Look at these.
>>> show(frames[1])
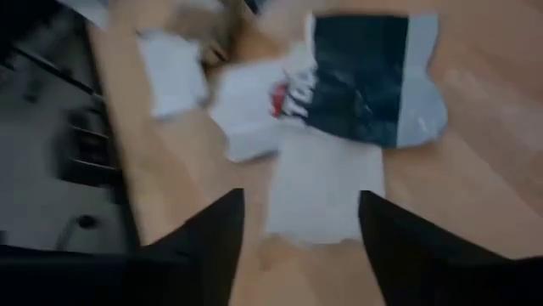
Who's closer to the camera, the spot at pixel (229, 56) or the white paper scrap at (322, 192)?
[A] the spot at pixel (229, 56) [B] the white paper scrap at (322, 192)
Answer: [B] the white paper scrap at (322, 192)
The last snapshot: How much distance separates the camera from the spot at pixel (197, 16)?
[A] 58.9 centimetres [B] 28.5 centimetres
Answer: [B] 28.5 centimetres
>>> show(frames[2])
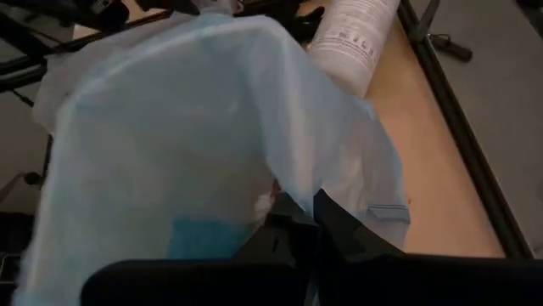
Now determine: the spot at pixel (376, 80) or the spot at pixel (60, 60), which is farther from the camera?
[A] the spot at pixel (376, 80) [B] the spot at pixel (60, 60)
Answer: [B] the spot at pixel (60, 60)
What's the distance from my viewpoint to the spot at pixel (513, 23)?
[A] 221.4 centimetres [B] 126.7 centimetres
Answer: [B] 126.7 centimetres
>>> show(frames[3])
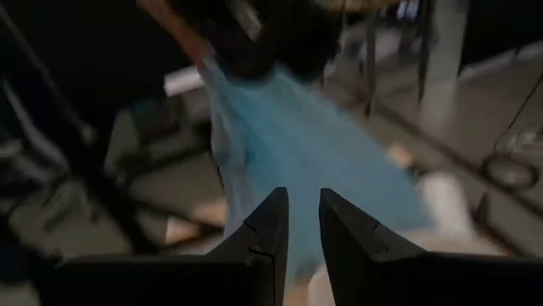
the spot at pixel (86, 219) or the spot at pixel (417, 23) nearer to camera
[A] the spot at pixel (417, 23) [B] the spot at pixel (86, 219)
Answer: [B] the spot at pixel (86, 219)
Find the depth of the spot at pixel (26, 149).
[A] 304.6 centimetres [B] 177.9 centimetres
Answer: [B] 177.9 centimetres
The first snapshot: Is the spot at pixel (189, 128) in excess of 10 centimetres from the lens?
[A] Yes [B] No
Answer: [A] Yes
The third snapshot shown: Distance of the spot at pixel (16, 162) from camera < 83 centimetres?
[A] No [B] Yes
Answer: [A] No
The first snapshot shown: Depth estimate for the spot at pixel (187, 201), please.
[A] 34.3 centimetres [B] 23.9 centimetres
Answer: [B] 23.9 centimetres
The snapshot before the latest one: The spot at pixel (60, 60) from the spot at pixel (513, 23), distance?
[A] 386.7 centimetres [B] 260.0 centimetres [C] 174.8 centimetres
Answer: [C] 174.8 centimetres
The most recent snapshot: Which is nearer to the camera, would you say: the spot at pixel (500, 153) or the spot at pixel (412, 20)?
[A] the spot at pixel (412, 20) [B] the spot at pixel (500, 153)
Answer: [B] the spot at pixel (500, 153)
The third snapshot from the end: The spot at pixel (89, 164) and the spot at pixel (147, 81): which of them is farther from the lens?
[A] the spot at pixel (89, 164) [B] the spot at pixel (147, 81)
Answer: [B] the spot at pixel (147, 81)
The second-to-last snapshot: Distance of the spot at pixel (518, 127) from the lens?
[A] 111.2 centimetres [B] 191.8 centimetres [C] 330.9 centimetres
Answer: [A] 111.2 centimetres
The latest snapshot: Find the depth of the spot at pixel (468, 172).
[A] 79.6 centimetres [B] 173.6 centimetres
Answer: [B] 173.6 centimetres
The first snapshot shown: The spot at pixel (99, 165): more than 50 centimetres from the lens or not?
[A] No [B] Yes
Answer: [A] No
